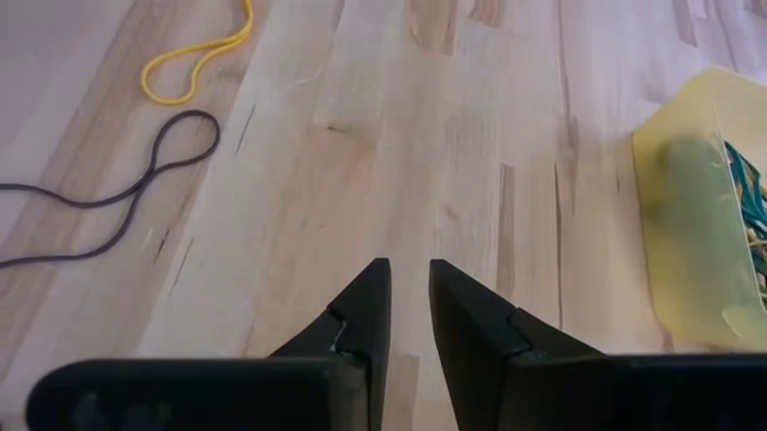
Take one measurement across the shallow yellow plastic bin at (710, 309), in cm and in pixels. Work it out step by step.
True size ≈ 17.9 cm
Edge pixels: (699, 74), (699, 341)
Apparent size = 341 - 74 = 267 px
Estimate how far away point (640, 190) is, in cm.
29.6
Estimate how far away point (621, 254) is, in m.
0.270
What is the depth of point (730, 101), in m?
0.281
